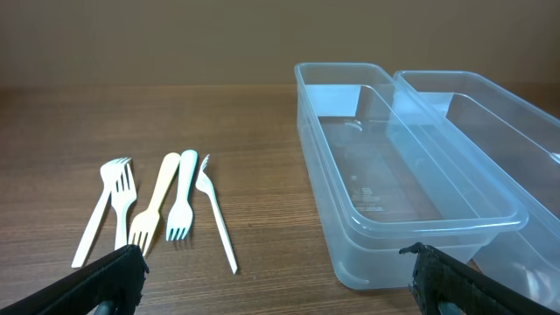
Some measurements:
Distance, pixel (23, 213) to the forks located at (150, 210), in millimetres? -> I'd say 137 mm.
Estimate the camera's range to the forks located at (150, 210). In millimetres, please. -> The camera is 311 mm from the forks located at (150, 210).
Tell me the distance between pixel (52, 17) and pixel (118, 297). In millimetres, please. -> It comes to 616 mm.
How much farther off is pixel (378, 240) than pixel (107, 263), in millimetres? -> 113 mm.
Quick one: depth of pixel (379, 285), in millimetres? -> The depth is 247 mm.
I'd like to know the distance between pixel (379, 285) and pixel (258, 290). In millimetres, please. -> I'd say 106 mm.
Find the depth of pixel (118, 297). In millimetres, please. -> 82 mm or so.
